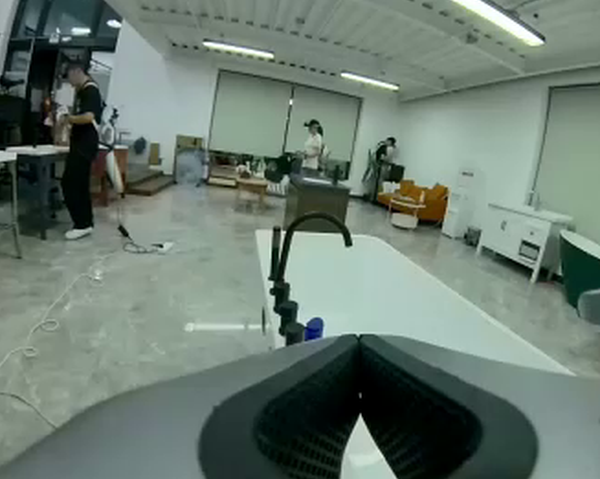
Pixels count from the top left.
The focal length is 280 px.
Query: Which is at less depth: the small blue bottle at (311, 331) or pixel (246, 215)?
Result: It looks like the small blue bottle at (311, 331) is nearer.
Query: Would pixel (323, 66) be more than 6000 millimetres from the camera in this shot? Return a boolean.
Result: false
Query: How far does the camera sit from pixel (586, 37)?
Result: 147.9 centimetres.
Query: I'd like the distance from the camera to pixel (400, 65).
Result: The camera is 413.7 centimetres from pixel (400, 65).
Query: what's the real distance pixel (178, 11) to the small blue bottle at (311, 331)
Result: That's roughly 503.4 centimetres.
